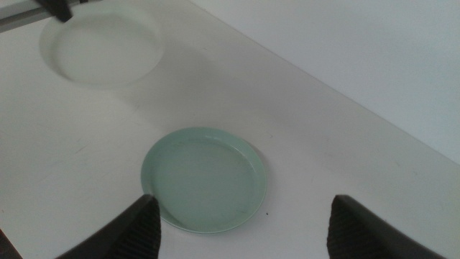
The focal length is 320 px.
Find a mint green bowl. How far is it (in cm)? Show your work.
Pixel: (203, 179)
Endpoints: (141, 180), (267, 180)
Apparent size = 267 - 141 = 126 px
Real size ≈ 18.8 cm
Distance = focal length × real size / apparent size = 320 × 18.8 / 126 = 47.7 cm
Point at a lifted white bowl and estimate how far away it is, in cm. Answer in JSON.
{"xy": [100, 43], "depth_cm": 61.5}
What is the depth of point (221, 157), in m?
0.53
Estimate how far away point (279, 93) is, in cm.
66.1
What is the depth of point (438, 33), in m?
0.51
